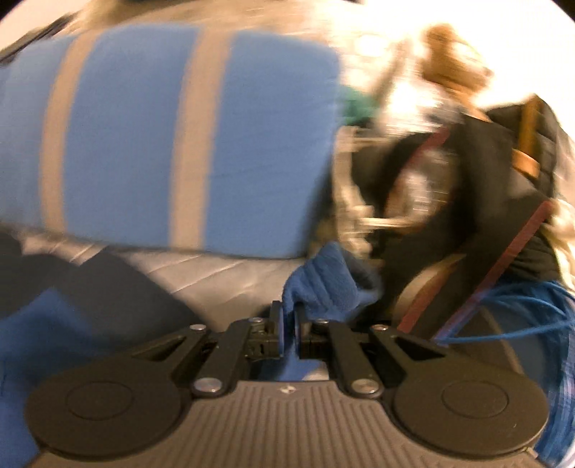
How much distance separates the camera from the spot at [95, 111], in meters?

Roughly 0.256 meters from the viewpoint.

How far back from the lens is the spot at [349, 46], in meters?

0.395 meters or so.

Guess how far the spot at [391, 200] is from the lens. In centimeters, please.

Somewhere near 33.2 centimeters.

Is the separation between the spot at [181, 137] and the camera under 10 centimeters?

no

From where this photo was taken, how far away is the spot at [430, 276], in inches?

I'd estimate 11.2 inches.

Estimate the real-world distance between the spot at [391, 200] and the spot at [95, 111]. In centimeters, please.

That's roughly 41.8 centimeters.

